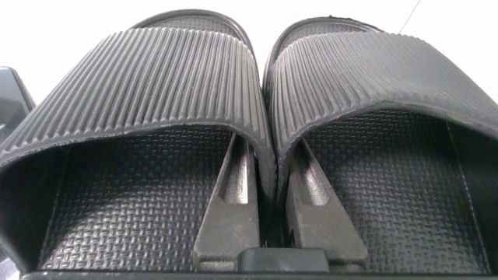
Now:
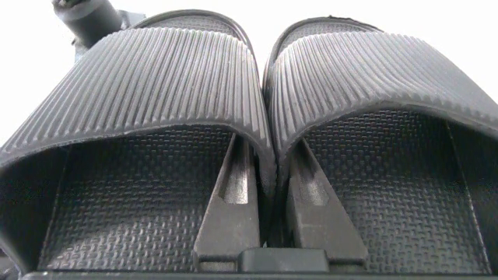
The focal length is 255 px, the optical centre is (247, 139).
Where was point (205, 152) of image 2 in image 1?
moved
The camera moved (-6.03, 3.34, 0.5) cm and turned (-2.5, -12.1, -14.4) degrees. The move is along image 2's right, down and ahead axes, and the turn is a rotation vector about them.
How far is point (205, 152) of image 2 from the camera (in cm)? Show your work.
Match in image 1: it moved, so can't triangulate
Depth by eye ≈ 11.0 cm
